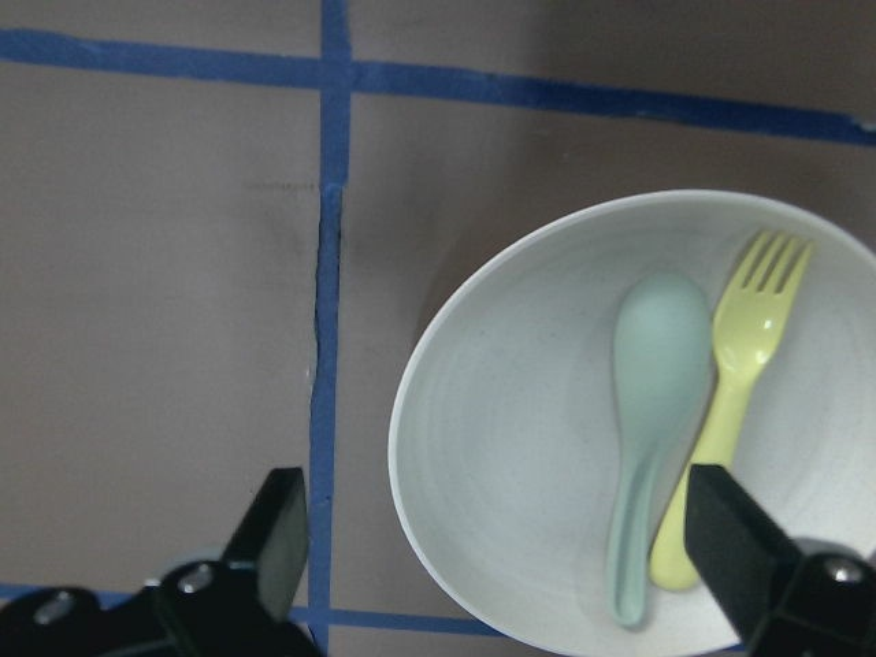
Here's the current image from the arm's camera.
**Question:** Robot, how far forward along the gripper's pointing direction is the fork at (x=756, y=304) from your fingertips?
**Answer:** 77 millimeters

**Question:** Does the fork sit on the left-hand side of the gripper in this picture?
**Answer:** no

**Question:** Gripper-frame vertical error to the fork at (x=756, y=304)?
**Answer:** up: 32 millimeters

